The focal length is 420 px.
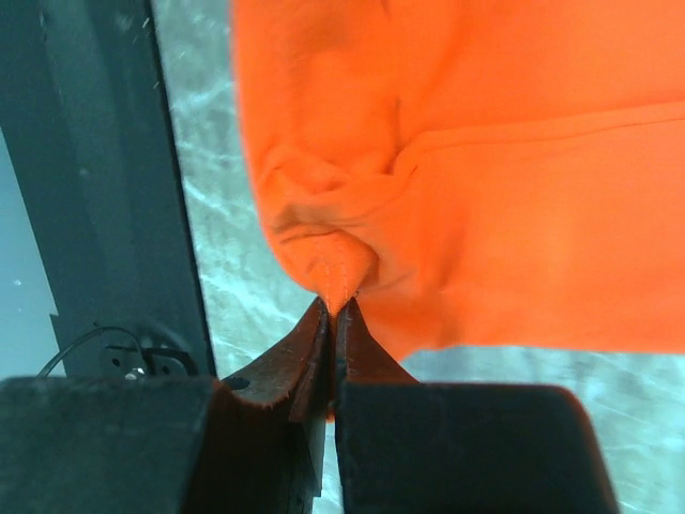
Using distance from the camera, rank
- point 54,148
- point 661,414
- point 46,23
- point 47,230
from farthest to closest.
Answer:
1. point 47,230
2. point 54,148
3. point 46,23
4. point 661,414

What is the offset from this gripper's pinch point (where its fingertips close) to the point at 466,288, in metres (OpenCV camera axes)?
(0.056, -0.003, 0.037)

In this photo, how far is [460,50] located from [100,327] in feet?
0.888

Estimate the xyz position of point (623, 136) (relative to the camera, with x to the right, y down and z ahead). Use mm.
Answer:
(102, -44, 156)

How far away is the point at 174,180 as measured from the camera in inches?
8.94

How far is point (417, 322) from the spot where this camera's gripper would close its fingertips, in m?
0.060

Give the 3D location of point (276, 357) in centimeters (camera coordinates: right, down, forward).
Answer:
(-1.6, 2.2, 9.2)

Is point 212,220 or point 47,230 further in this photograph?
point 47,230

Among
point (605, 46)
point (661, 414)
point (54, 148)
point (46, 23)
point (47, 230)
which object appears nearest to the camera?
point (605, 46)

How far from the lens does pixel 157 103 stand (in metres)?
0.216

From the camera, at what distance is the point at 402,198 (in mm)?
174

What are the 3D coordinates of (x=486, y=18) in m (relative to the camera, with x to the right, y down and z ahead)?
(0.051, -0.088, 0.156)

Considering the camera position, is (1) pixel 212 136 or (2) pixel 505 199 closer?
(2) pixel 505 199

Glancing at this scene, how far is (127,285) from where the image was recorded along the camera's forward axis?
25.9 centimetres

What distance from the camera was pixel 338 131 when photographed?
16.3 centimetres

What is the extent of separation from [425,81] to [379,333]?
11.2 centimetres

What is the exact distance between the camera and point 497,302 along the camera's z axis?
0.186 m

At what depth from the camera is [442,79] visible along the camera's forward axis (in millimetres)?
166

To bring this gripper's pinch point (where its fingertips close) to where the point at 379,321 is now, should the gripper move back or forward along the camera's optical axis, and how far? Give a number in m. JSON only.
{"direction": "forward", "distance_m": 0.048}

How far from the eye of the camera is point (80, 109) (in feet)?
0.750

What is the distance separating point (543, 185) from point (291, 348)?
12.5 cm

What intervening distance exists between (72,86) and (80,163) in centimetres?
4.2

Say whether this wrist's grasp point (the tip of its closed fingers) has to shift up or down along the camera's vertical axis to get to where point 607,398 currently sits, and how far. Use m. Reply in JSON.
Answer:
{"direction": "down", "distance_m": 0.049}

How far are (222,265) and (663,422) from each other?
231 mm

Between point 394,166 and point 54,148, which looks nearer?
point 394,166

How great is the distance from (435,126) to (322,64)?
0.051m

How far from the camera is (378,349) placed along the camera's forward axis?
97 mm
